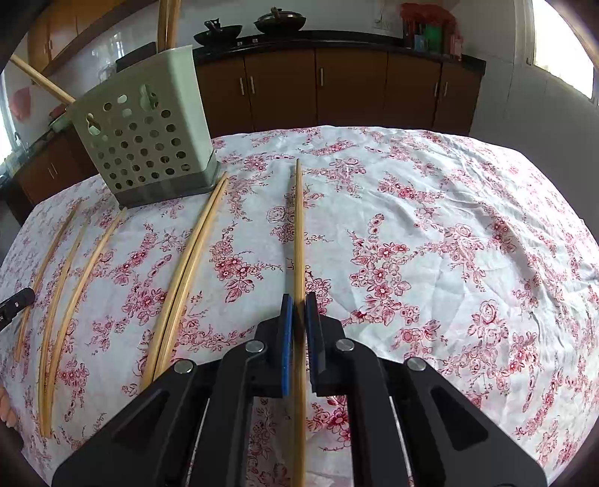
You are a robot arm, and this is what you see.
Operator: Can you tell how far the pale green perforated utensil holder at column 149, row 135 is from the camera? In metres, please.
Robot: 0.154 m
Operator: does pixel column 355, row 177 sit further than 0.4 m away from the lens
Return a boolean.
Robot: false
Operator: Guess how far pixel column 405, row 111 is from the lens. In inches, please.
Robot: 45.4 in
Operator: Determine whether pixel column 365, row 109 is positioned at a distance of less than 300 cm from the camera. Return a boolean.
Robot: true
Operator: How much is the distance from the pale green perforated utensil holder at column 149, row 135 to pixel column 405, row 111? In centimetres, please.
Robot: 146.6 cm
